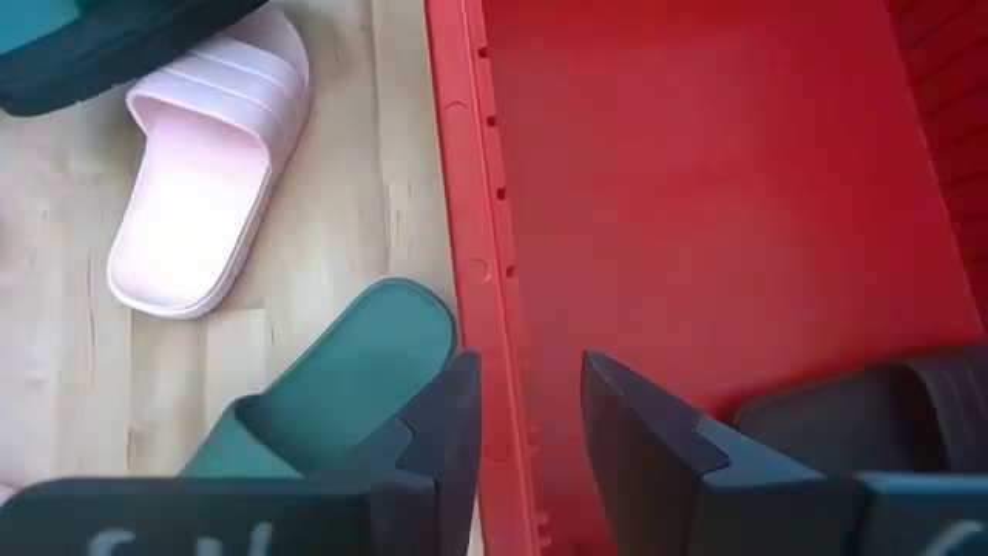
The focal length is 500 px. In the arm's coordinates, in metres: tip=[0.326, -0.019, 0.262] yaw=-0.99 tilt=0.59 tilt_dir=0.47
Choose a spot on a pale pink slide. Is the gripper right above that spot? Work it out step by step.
Pale pink slide: at (218, 107)
Going straight down, the gripper lands at: (505, 379)
Gap right in the picture ≈ -0.184 m
Gap up in the picture ≈ 0.185 m
Picture right, in the arm's axes = (cos(yaw), sin(yaw)) = (cos(-0.99), sin(-0.99)) = (0.549, -0.836)
Picture up, in the arm's axes = (-sin(yaw), cos(yaw)) = (0.836, 0.549)
Move = gap right × picture right + gap up × picture up = -0.184 × (0.549, -0.836) + 0.185 × (0.836, 0.549) = (0.054, 0.255) m
New position = tip + move = (0.326, -0.019) + (0.054, 0.255) = (0.380, 0.236) m
Distance to move = √(0.054² + 0.255²) = 0.261 m
Lined up (within 0.02 m)? 0.261 ≥ 0.02, so no
